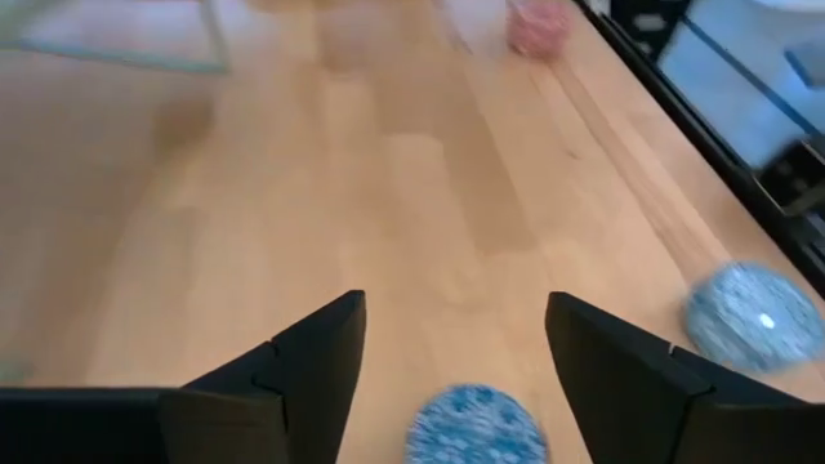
**Is the separation between the blue patterned tin @ (477,425) and the tool tip below 8 cm?**
no

